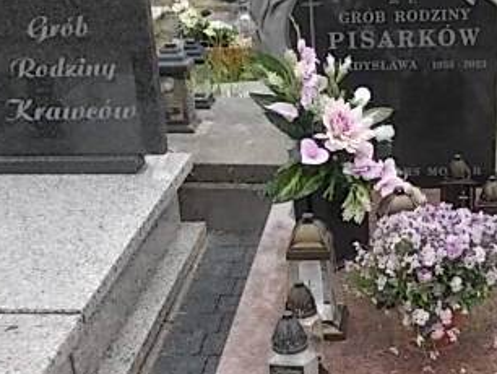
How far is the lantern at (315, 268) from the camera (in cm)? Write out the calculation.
Edges: (303, 213), (328, 339)
Physical size ~ 33.8 cm
Size in the image = sqrt((328 - 303)**2 + (339 - 213)**2) = 128 px
Focal length ~ 840 px
Depth = focal length * physical size / size in the image = 840 * 33.8 / 128 = 221.8 cm
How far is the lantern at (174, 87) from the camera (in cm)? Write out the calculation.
Edges: (173, 43), (180, 133)
Physical size ~ 41.0 cm
Size in the image = sqrt((180 - 173)**2 + (133 - 43)**2) = 90 px
Depth = focal length * physical size / size in the image = 840 * 41.0 / 90 = 382.7 cm
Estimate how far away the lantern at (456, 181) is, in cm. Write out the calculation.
Edges: (458, 154), (458, 207)
Physical size ~ 16.8 cm
Size in the image = 207 - 154 = 53 px
Depth = focal length * physical size / size in the image = 840 * 16.8 / 53 = 266.3 cm
